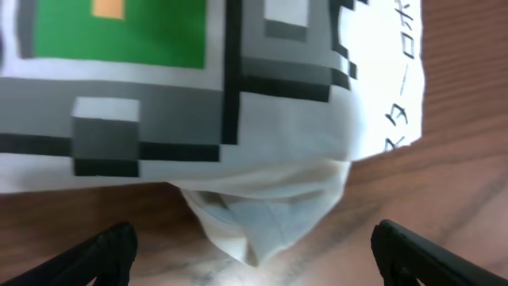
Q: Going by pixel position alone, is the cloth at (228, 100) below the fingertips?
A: No.
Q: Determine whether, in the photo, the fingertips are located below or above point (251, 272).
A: Above.
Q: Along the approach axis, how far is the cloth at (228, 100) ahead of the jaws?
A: Approx. 0.5 inches.
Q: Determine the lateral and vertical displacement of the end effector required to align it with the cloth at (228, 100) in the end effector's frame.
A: Left by 0.3 inches; up by 1.9 inches.
